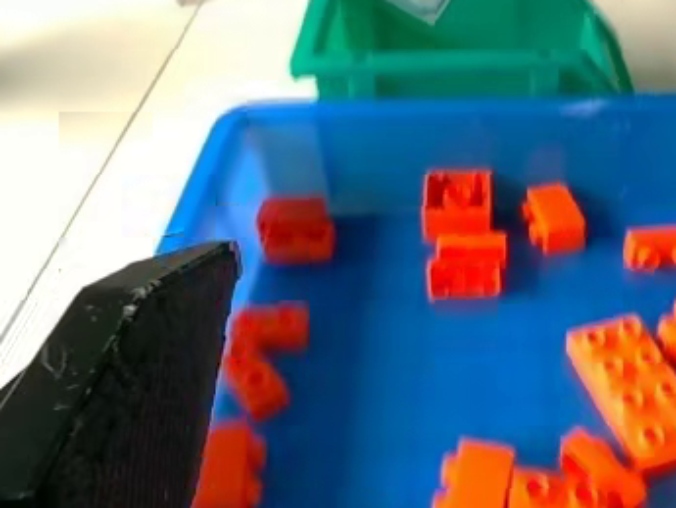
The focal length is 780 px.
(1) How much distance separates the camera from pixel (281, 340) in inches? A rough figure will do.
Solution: 12 inches
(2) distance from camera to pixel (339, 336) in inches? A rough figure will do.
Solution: 13 inches
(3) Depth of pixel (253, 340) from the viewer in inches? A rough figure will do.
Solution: 12 inches
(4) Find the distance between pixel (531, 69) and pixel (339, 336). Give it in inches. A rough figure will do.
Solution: 6 inches
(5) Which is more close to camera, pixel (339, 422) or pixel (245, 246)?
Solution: Pixel (339, 422)
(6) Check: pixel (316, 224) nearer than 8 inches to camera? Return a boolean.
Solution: False
